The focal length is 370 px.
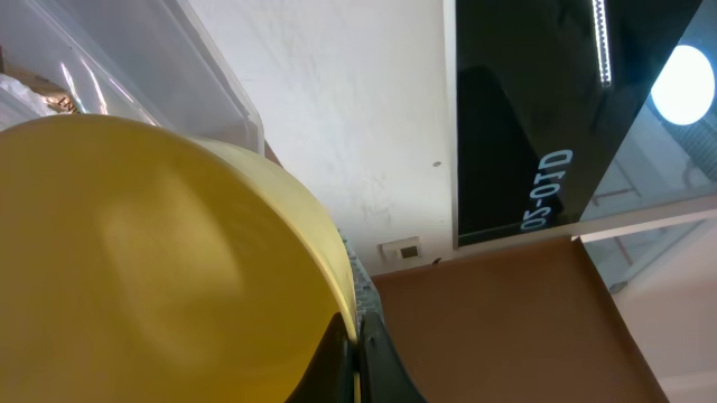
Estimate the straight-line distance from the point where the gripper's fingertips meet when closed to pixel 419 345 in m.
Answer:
1.14

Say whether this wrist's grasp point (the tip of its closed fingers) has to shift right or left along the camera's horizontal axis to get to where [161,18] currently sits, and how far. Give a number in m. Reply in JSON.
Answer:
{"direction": "left", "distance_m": 0.158}

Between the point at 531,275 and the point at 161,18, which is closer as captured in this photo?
the point at 161,18

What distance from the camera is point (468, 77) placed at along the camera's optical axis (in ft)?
2.24

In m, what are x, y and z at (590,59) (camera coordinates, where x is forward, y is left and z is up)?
(0.699, -0.449, 0.276)

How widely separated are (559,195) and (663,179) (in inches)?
12.47

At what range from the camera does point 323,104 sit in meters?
0.67

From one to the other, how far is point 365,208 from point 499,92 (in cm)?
43.2

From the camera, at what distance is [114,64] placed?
0.32m

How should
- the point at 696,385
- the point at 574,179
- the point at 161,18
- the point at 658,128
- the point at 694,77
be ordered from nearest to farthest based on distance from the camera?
the point at 161,18 → the point at 694,77 → the point at 658,128 → the point at 574,179 → the point at 696,385

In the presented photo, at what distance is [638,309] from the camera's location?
1593 mm

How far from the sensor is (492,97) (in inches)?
28.93

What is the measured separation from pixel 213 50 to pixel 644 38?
773mm

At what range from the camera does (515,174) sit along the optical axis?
96.2cm

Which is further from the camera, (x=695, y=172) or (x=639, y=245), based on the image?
(x=639, y=245)

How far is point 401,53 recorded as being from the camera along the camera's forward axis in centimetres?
60.1

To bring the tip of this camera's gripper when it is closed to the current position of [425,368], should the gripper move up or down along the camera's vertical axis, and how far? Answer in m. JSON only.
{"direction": "down", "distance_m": 0.470}

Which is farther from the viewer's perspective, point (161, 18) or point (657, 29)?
point (657, 29)

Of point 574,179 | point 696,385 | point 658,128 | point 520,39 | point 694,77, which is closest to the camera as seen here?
point 520,39

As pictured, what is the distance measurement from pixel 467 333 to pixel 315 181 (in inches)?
27.73

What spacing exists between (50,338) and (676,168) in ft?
4.49

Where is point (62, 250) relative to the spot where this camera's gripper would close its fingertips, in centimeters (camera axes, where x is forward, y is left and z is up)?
(2.5, 9.8, 1.8)

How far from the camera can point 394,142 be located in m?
0.78

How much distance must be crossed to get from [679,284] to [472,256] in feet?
3.21

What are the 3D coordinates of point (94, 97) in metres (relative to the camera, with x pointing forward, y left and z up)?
(0.307, 0.225, 0.089)

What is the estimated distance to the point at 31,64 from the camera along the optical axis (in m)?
0.26

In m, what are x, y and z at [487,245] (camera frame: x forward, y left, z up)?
(1.267, -0.448, -0.152)
